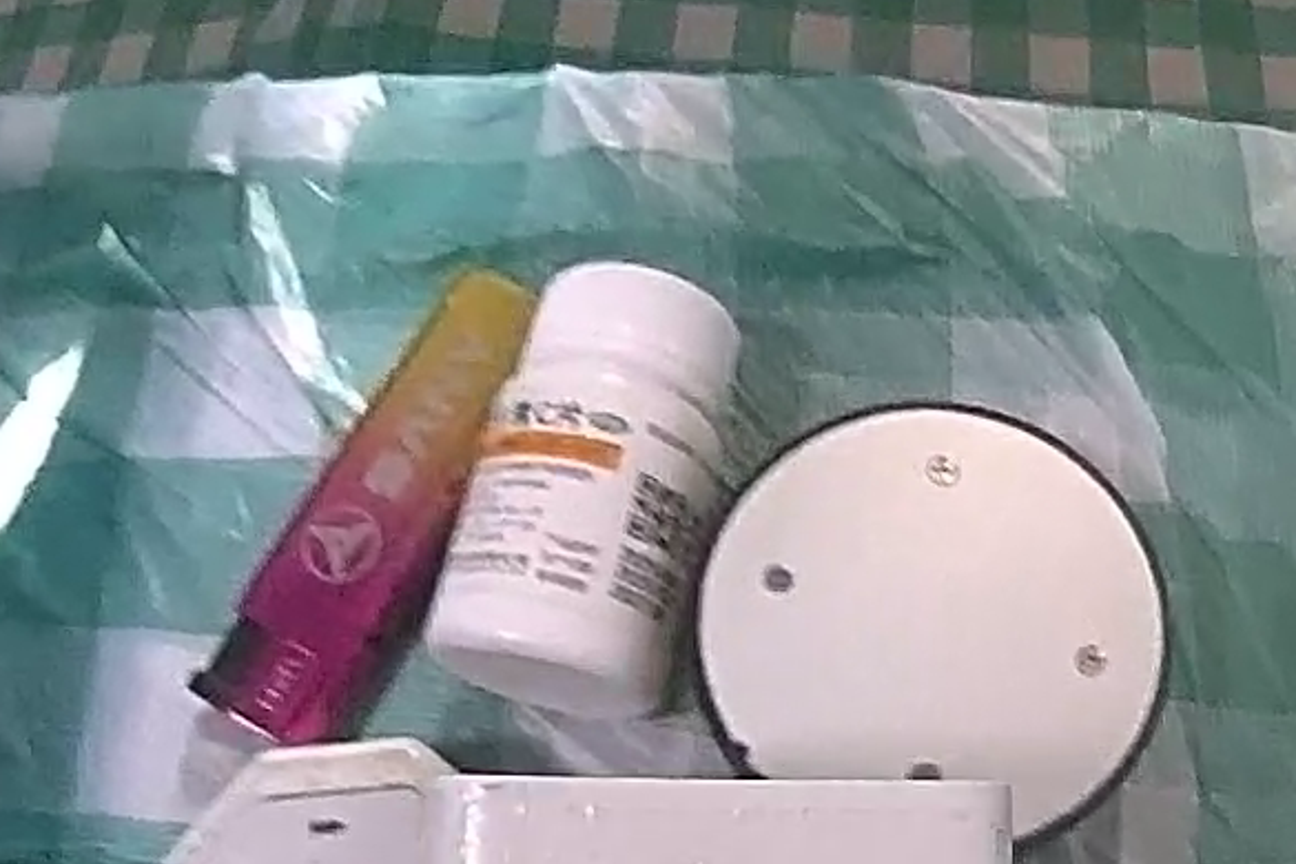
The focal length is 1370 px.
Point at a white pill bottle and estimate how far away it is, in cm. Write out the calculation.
Location: (590, 499)
Edges: (533, 705), (655, 270)
Size in the image = sqrt((655 - 533)^2 + (705 - 270)^2) = 452 px
Actual size ≈ 6.0 cm
Distance = focal length * actual size / size in the image = 1370 * 6.0 / 452 = 18.2 cm
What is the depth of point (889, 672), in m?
0.162
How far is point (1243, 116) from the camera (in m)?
0.600
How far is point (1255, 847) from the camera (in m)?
0.178
